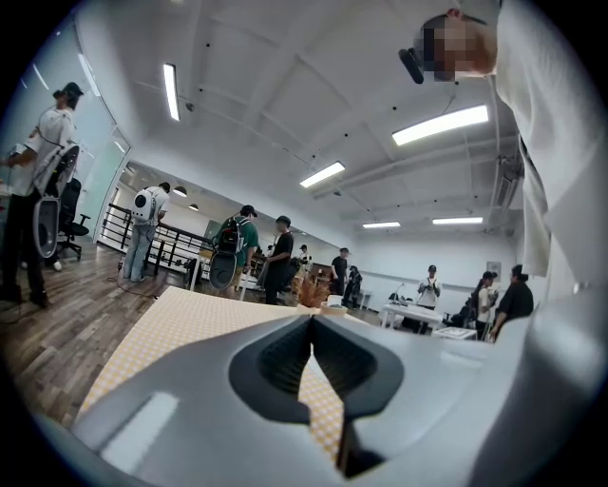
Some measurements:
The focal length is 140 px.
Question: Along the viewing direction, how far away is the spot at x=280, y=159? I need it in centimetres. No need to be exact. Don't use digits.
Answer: three hundred forty-six centimetres

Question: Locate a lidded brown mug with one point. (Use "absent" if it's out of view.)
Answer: absent

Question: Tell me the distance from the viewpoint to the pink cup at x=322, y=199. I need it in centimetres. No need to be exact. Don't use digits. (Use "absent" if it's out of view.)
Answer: absent

